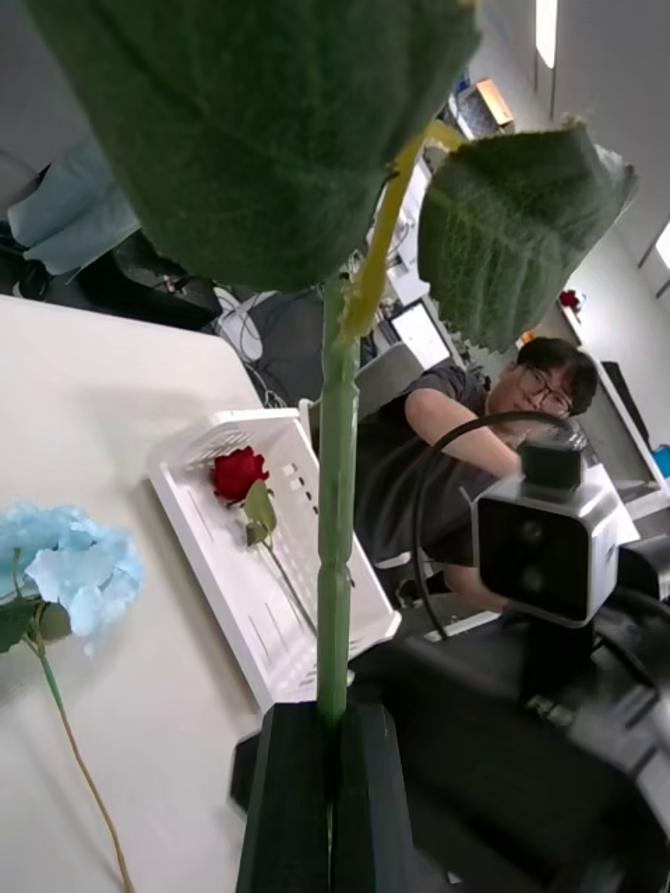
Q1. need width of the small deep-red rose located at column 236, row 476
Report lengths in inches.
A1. 2.8 inches.

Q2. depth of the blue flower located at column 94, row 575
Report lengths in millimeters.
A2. 394 millimeters.

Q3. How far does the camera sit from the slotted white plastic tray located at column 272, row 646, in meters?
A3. 0.705 meters.

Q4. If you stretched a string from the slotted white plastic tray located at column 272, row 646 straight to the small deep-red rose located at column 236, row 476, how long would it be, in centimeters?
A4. 22.5 centimeters.

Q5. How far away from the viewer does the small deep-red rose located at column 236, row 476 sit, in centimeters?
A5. 72.2 centimeters.

